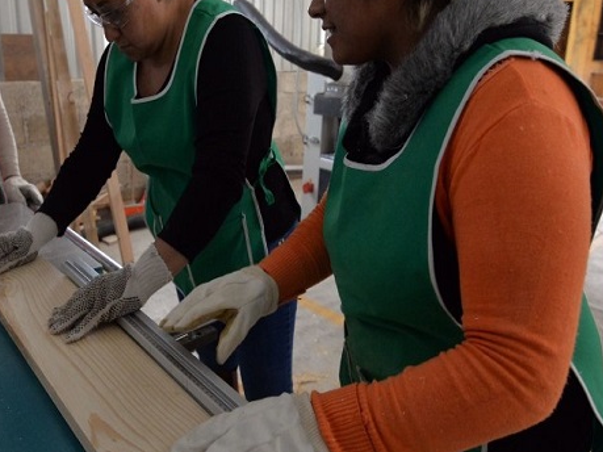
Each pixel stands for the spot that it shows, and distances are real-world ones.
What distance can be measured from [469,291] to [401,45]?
421 mm

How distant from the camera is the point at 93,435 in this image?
81cm

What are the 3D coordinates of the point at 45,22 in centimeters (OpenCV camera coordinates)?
(-167, -133, 342)

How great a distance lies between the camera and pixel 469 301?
0.68m

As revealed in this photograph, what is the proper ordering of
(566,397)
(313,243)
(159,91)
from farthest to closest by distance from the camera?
(159,91) > (313,243) > (566,397)

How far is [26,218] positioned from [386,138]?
1459mm

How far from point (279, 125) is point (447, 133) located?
21.4 feet

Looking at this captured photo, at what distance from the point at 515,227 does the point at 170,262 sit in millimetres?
836

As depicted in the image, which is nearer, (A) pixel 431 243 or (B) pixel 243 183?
(A) pixel 431 243

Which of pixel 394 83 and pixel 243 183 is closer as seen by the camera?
pixel 394 83

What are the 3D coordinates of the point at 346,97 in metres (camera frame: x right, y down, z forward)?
(0.08, -0.25, 1.09)

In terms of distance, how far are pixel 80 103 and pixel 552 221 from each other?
4792mm

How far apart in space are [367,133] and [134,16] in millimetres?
708

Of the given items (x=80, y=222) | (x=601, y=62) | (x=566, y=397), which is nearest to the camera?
(x=566, y=397)

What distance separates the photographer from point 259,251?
5.20ft

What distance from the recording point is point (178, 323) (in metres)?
1.14

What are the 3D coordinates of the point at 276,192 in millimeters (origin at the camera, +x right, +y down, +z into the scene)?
(-79, -100, 1656)

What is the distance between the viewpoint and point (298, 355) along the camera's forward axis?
3.20m

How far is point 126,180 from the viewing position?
541 centimetres

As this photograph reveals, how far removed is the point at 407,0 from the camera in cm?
85

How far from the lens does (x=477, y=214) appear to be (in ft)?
2.19

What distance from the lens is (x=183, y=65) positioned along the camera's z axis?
1.36 metres

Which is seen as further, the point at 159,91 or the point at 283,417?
the point at 159,91
